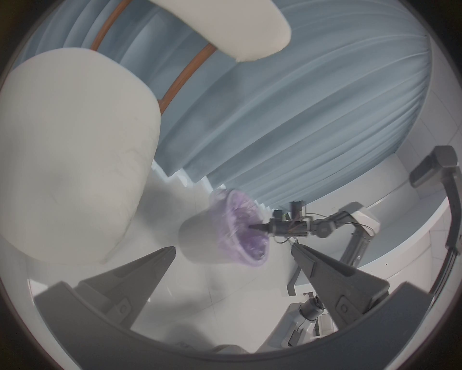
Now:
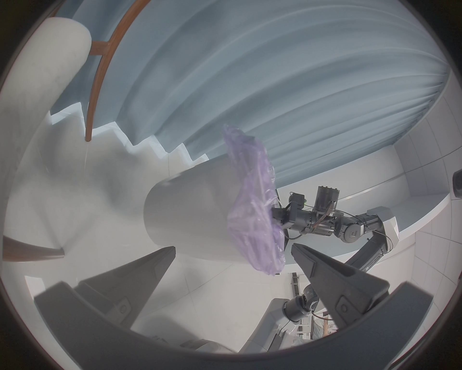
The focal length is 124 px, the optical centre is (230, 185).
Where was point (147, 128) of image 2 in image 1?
[182, 165]
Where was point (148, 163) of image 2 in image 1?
[179, 192]
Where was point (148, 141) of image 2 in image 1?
[181, 174]
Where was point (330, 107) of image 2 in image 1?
[325, 135]
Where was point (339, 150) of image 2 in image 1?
[342, 168]
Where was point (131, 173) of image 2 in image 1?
[166, 199]
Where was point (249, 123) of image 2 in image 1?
[260, 158]
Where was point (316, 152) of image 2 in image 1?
[321, 174]
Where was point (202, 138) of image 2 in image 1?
[222, 171]
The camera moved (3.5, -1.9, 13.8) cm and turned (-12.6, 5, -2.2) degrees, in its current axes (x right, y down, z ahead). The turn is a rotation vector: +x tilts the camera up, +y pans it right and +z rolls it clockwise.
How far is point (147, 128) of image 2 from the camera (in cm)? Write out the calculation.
In image 1: (182, 165)
Lens distortion: too large to triangulate
Depth: about 41.3 cm
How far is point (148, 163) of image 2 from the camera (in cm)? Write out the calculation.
In image 1: (179, 192)
Lens distortion: too large to triangulate
Depth: about 53.7 cm
